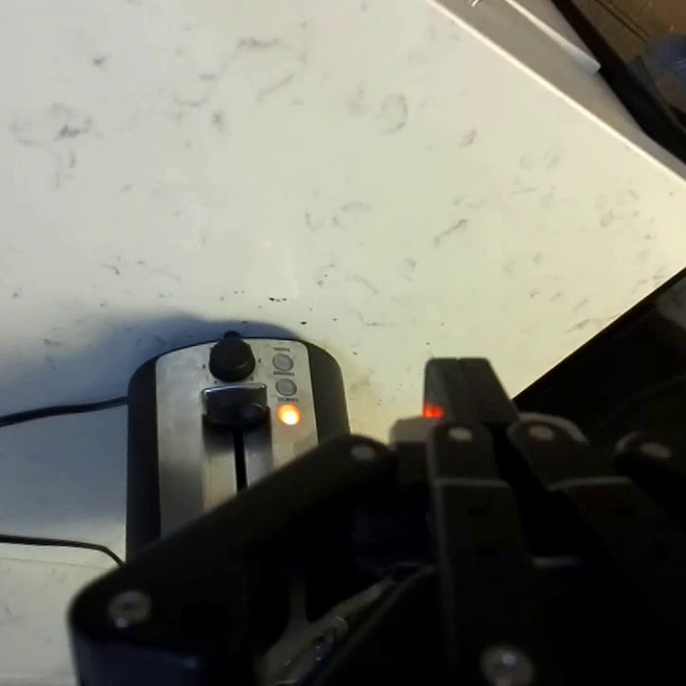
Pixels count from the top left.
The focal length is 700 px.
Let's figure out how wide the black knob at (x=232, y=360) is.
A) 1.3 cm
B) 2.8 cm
B
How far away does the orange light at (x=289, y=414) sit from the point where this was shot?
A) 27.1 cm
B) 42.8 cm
B
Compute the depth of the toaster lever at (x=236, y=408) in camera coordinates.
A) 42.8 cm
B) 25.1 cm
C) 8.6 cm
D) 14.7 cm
A
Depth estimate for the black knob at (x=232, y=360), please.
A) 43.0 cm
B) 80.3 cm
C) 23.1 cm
A
